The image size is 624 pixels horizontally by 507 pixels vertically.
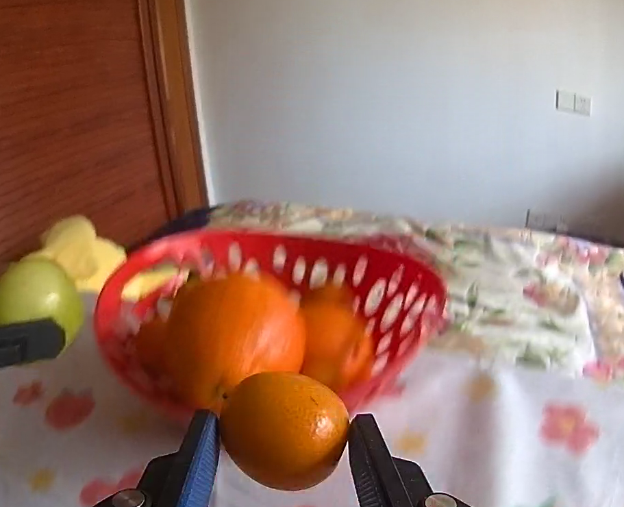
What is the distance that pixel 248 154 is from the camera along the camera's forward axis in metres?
2.32

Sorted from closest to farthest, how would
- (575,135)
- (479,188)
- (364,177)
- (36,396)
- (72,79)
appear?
(36,396) < (72,79) < (575,135) < (479,188) < (364,177)

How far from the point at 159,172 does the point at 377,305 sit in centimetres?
112.8

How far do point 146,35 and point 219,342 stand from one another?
125.5cm

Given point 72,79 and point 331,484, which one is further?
point 72,79

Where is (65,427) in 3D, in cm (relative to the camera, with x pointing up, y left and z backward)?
(-13.8, 20.3, -28.2)

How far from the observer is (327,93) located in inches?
79.12

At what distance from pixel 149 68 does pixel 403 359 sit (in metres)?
1.26

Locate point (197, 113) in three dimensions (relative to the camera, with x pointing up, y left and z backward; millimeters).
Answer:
(820, 639, -2277)

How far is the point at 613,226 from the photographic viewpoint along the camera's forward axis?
1.70 metres

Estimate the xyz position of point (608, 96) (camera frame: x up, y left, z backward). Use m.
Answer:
(0.765, -1.353, -1.484)

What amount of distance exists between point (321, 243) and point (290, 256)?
32 millimetres

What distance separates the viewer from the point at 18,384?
12.86 inches

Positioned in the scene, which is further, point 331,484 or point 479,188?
point 479,188

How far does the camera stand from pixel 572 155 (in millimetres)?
1676

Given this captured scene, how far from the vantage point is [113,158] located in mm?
1080

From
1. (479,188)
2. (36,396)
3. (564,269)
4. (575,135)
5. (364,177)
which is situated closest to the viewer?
(36,396)

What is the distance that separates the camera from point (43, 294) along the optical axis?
0.17m

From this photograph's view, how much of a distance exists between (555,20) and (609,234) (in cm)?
104.8

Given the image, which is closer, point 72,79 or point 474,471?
point 474,471

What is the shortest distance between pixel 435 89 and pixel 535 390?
1.79 meters

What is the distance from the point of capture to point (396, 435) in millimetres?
276

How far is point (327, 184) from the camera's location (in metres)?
2.23
